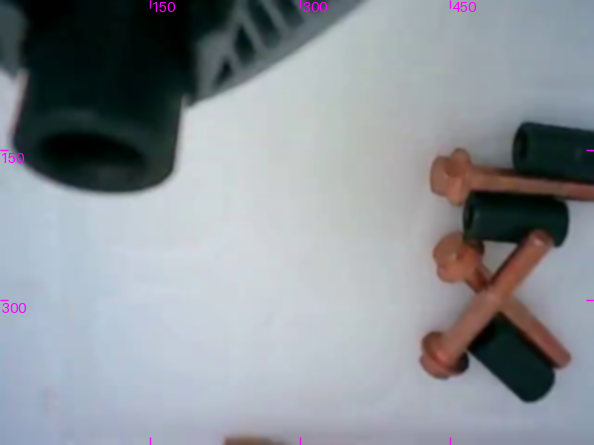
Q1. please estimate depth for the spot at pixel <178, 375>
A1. 27.6cm.

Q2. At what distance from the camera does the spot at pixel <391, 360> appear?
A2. 28.1cm.

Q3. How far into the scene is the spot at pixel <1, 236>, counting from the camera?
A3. 27.6cm.

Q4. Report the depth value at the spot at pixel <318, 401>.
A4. 27.9cm.

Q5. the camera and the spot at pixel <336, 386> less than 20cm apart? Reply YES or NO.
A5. NO.

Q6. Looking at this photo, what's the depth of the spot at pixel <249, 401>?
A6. 27.6cm.

